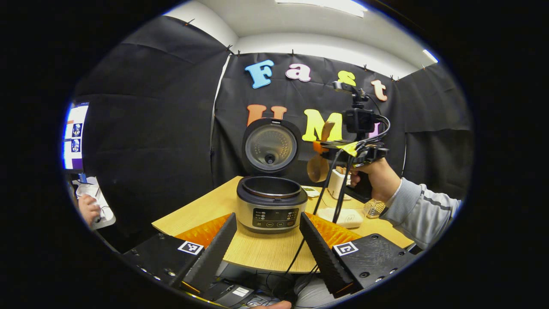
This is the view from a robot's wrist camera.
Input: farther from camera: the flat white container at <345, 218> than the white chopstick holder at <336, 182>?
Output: no
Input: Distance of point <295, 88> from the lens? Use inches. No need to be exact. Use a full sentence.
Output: Looking through the camera, point <295, 88> is about 40 in away.
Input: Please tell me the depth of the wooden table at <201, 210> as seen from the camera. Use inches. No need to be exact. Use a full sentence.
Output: The camera is separated from the wooden table at <201, 210> by 17 in.
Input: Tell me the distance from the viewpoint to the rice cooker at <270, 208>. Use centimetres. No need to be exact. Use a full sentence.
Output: The rice cooker at <270, 208> has a depth from the camera of 34 cm.
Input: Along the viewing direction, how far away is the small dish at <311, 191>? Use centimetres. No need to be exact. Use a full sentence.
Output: From the viewpoint of this photo, the small dish at <311, 191> is 78 cm away.
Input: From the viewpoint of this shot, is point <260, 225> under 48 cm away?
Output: yes
